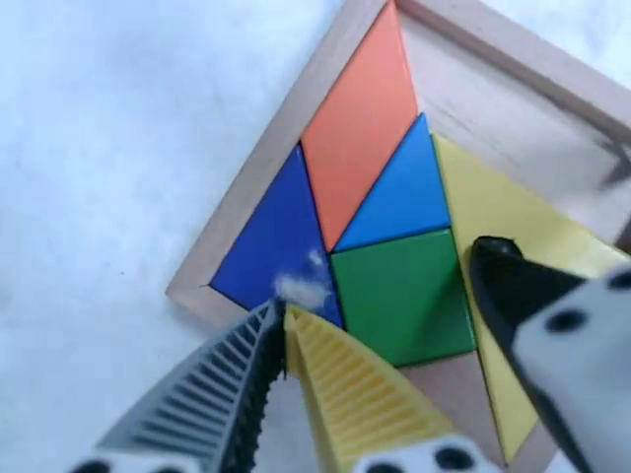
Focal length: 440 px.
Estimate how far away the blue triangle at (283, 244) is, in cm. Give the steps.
True size ≈ 3.1 cm
Edges: (224, 258), (320, 236)
Size in the image = sqrt((320 - 224)^2 + (258 - 236)^2) = 98 px
Depth = focal length * true size / size in the image = 440 * 3.1 / 98 = 13.9 cm
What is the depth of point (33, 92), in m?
0.15
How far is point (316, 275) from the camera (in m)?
0.14
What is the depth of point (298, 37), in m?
0.14
